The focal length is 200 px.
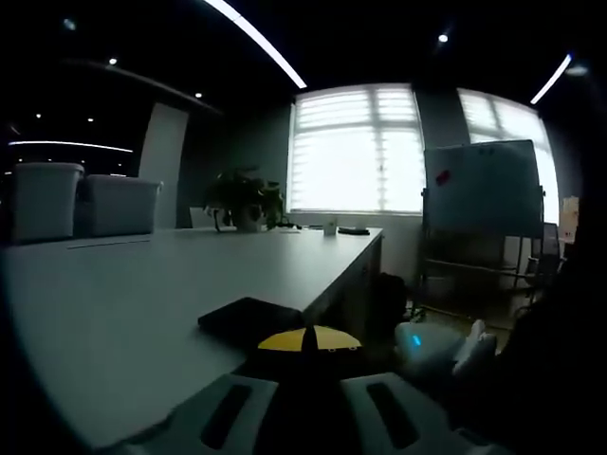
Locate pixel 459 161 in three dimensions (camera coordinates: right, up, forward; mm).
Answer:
(1020, 473, 1019)

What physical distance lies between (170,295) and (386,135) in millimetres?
2156

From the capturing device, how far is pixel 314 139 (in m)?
2.116

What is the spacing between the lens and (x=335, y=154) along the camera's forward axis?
2.024 metres

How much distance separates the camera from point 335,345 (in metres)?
0.089

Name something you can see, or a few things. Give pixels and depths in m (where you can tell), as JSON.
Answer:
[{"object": "cyan light", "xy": [416, 340], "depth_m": 0.094}, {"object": "whiteboard", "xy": [484, 190]}, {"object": "potted plant", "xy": [248, 199], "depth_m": 0.850}]

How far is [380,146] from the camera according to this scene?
182.0cm

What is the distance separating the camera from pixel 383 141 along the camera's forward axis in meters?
1.805

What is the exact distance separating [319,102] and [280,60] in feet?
2.491

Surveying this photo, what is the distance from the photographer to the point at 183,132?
246.4 cm

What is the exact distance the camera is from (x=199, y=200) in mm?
2696

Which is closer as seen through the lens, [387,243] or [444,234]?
[444,234]

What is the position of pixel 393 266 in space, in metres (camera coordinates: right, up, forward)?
(0.790, -0.335, 1.758)

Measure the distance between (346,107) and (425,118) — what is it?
0.890 meters

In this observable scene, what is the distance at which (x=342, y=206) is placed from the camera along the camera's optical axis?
6.633 feet

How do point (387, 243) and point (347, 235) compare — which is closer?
point (347, 235)

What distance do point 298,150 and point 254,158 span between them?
56.1cm

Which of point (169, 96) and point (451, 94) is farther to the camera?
point (169, 96)
